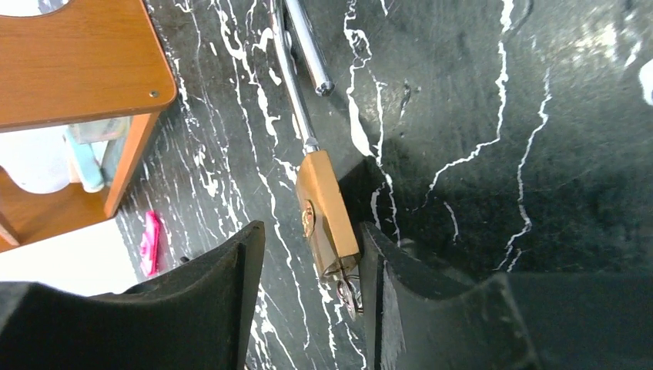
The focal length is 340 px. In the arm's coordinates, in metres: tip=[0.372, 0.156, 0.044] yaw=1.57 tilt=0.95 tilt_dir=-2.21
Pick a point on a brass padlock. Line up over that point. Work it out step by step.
Brass padlock: at (325, 217)
Where the gripper would land: (310, 227)
Gap right in the image ~ 0.021 m
Gap up in the image ~ 0.016 m
Image right, in the arm's axes = (cos(yaw), sin(yaw)) = (cos(1.57), sin(1.57)) = (0.001, 1.000)
Image up, in the arm's axes = (-sin(yaw), cos(yaw)) = (-1.000, 0.001)
Move = gap right * image right + gap up * image up = 0.021 * (0.001, 1.000) + 0.016 * (-1.000, 0.001) = (-0.016, 0.021) m
Target = tip + move = (0.372, 0.156) + (-0.016, 0.021) = (0.356, 0.177) m
Distance to move = sqrt((-0.016)**2 + 0.021**2) = 0.026 m
Lined up before moving (within 0.02 m)? 0.026 >= 0.02, so no
